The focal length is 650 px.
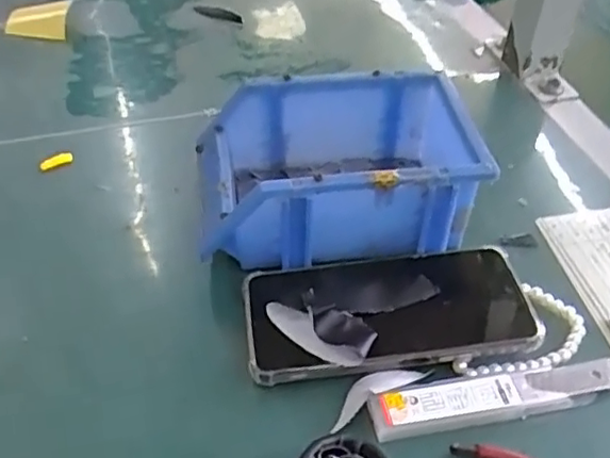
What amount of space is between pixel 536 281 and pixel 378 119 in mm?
162

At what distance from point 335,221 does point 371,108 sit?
0.119 m

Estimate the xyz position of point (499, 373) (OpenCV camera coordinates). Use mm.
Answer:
(108, 80, 363)

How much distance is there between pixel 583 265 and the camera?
0.439 metres

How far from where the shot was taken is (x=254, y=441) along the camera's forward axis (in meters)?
0.342

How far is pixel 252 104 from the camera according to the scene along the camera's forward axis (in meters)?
0.463

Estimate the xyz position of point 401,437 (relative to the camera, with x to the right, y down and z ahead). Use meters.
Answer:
(0.050, 0.108, 0.336)

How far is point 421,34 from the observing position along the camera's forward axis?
0.701 m

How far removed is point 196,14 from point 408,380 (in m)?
0.530

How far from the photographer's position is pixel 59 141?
1.715 feet

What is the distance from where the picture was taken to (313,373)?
14.00 inches

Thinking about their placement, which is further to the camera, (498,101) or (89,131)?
(498,101)

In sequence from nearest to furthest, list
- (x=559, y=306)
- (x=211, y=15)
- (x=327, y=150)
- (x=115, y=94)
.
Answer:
(x=559, y=306)
(x=327, y=150)
(x=115, y=94)
(x=211, y=15)

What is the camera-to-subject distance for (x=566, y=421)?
34.8cm

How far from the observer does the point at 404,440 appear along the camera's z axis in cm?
33.7

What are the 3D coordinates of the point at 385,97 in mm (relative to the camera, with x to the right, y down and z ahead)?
(59, -95, 476)

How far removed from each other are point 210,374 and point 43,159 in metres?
0.246

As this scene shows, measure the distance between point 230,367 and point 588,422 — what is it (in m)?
0.197

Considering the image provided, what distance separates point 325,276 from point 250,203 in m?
0.066

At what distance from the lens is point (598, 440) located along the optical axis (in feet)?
1.119

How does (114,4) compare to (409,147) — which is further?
(114,4)

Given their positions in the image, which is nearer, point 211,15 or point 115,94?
point 115,94

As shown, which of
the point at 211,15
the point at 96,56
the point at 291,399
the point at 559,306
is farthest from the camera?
the point at 211,15
